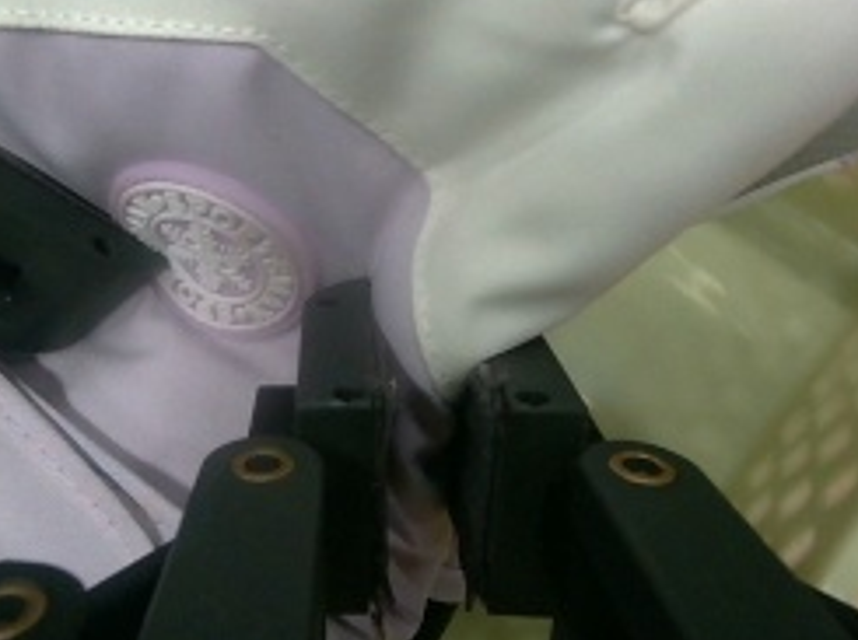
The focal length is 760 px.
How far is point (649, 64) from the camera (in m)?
0.068
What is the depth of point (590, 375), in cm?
21.1
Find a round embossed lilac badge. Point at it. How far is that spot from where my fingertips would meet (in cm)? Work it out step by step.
Where the fingertips would meet: at (391, 358), depth ≈ 11.2 cm
Round embossed lilac badge: at (236, 281), depth ≈ 9.1 cm
Forward = object depth − fingertip depth = 9.1 − 11.2 = -2.1 cm
Right of the fingertips ≈ -2.0 cm
Down from the fingertips ≈ -1.0 cm
Total distance = √(forward² + right² + down²) = √((-2.1)² + (-2.0)² + (-1.0)²) = 3.1 cm
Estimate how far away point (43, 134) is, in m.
0.084
